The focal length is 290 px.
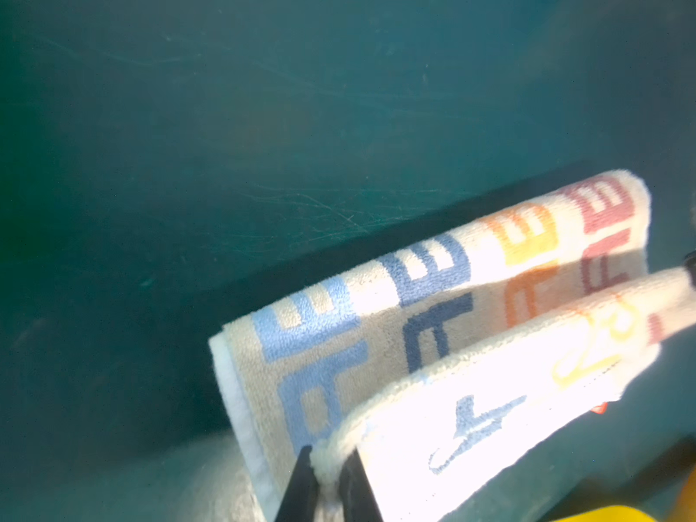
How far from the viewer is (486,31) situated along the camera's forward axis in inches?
7.32

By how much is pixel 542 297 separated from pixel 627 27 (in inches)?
8.57

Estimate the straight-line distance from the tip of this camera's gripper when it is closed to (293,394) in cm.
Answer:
2.2

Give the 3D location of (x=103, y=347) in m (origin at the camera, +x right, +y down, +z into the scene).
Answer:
(-0.096, 0.032, 0.107)

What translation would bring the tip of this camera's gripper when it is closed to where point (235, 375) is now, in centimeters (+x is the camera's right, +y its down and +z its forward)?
(-3.4, -1.5, 1.1)

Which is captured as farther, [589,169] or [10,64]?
[589,169]

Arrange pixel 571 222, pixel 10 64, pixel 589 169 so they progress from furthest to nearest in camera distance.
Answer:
pixel 589 169 → pixel 571 222 → pixel 10 64

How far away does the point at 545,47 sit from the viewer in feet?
0.664

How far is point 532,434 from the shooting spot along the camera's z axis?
14.0cm

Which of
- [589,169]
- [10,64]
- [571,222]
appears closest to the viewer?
[10,64]

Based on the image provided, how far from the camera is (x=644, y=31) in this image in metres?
0.240

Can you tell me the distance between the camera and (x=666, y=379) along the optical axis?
8.80 inches

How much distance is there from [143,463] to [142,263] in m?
0.075

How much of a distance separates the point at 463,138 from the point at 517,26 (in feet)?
0.277

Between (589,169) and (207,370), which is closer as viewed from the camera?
(207,370)

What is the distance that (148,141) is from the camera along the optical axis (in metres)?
0.118

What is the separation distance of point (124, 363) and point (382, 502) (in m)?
0.111

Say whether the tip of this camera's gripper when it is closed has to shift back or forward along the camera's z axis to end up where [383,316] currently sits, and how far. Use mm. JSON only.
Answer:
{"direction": "forward", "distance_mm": 31}

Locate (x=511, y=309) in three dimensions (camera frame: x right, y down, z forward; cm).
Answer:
(8.0, 2.3, 15.0)

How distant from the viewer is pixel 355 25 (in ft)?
0.510

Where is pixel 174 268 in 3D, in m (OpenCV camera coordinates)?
(-0.073, 0.003, 0.118)

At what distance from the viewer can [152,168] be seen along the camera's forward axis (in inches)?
4.65

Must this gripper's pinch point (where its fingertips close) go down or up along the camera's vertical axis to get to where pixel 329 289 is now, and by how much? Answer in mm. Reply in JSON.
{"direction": "up", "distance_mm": 43}

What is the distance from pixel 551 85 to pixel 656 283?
12.7cm

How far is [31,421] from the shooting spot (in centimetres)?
9.7

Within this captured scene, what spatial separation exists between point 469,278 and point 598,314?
0.064 meters

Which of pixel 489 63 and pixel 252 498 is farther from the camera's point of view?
pixel 489 63
